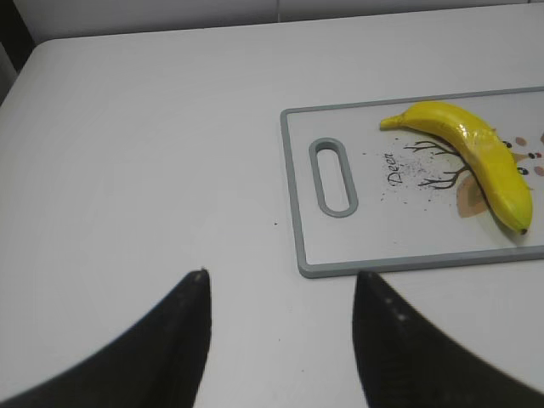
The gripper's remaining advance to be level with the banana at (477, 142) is 31.2 centimetres.
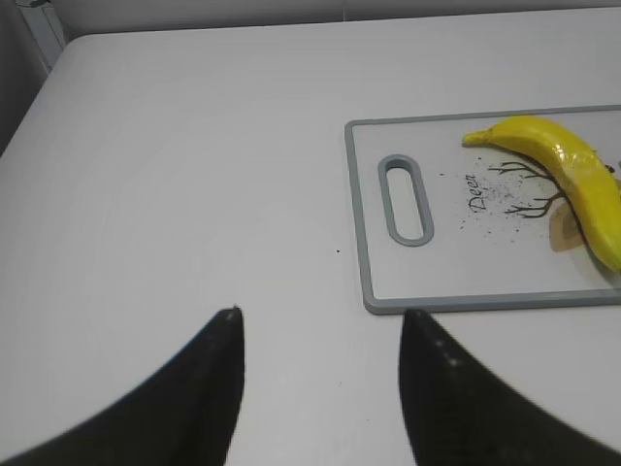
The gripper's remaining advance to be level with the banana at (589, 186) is 28.3 centimetres.
